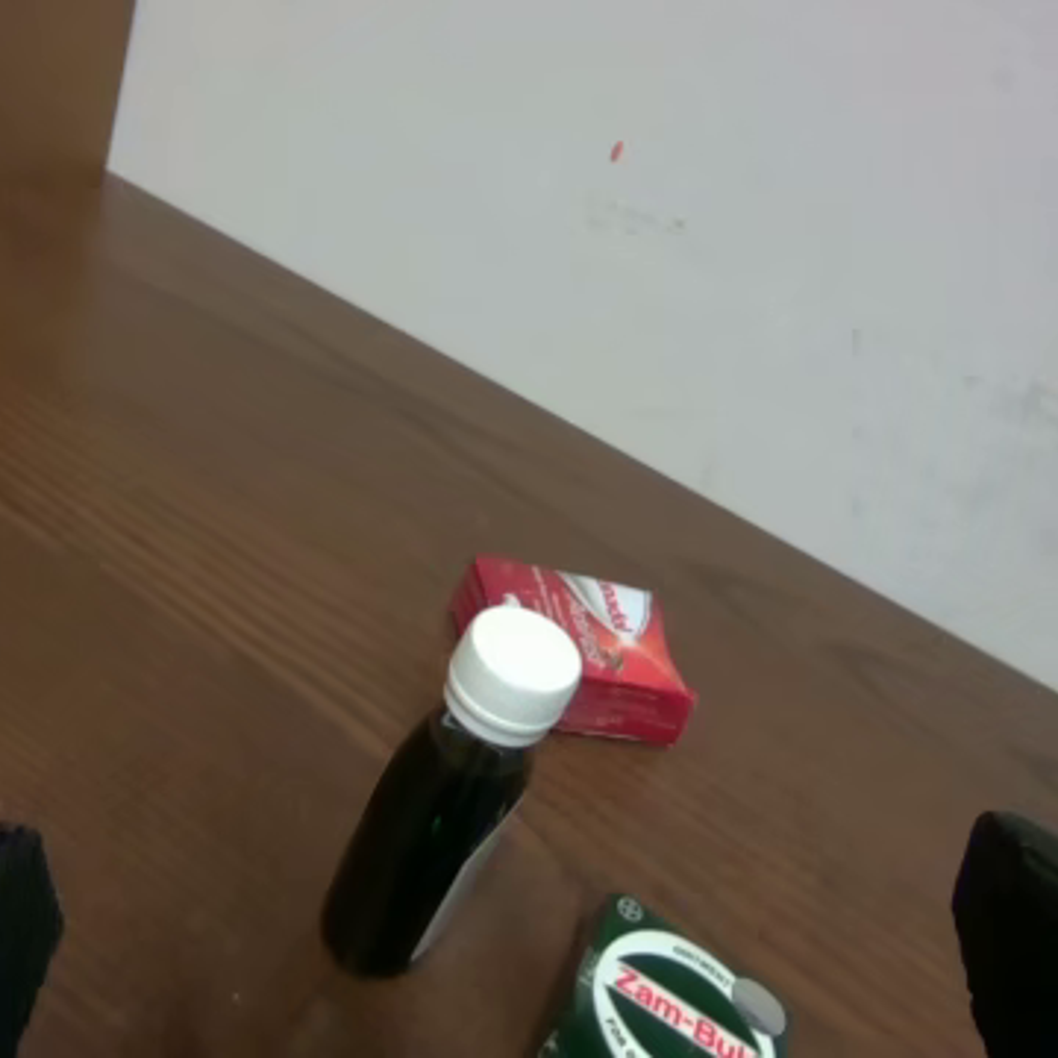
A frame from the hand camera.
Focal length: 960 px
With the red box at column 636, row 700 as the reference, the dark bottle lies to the left in the picture.
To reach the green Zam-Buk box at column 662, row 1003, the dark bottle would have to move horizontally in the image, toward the right.
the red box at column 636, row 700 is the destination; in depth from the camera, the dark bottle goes farther
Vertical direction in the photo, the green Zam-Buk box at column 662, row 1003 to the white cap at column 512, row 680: up.
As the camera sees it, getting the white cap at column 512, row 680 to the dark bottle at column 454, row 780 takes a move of 0.5 in left, 1.0 in down and 0.5 in forward.
